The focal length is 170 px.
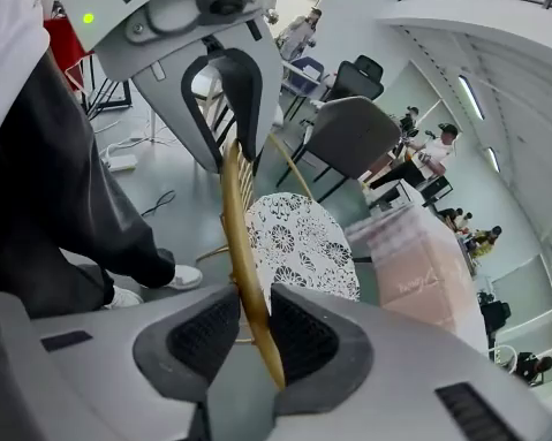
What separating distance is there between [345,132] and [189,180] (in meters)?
0.888

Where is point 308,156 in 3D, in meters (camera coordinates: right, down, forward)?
(0.350, -0.670, 1.742)

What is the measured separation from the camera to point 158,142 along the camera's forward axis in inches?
36.26

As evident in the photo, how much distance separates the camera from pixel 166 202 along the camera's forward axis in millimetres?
793

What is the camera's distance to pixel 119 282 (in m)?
0.550

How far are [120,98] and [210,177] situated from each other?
3.607ft

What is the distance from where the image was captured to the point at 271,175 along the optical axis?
130.1 centimetres

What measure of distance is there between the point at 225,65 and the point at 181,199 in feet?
2.866

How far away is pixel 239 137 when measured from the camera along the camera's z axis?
0.139 meters

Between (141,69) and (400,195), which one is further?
(400,195)

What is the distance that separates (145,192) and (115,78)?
921 mm

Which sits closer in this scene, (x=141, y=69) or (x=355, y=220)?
(x=141, y=69)

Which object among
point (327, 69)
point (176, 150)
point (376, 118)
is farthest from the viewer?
point (327, 69)

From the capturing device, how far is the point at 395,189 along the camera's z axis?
1.602 meters

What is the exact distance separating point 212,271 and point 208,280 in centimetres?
4.8

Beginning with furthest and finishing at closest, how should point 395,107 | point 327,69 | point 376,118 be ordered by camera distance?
point 395,107 > point 327,69 > point 376,118

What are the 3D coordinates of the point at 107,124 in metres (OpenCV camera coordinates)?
(-1.171, -0.645, 0.768)

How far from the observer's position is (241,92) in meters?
0.117

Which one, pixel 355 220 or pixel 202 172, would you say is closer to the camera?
pixel 202 172

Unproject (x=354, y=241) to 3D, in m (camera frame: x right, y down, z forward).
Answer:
(0.415, 0.115, 0.903)

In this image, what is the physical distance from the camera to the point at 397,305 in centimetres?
60.7

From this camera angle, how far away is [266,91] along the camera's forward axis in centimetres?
11.1

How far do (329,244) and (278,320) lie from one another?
1.561ft
